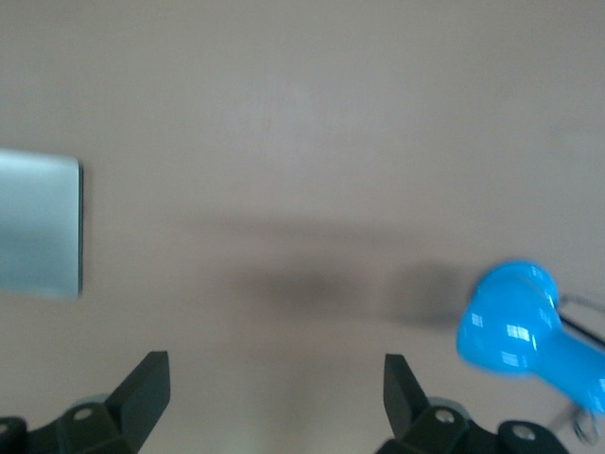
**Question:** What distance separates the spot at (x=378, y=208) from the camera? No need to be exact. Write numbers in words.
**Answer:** Five hundred sixty-eight millimetres

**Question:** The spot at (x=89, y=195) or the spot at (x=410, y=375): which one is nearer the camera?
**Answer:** The spot at (x=410, y=375)

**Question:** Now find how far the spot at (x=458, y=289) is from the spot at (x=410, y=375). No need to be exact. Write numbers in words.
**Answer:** Five hundred nineteen millimetres

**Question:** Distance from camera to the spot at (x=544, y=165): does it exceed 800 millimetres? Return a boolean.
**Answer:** False

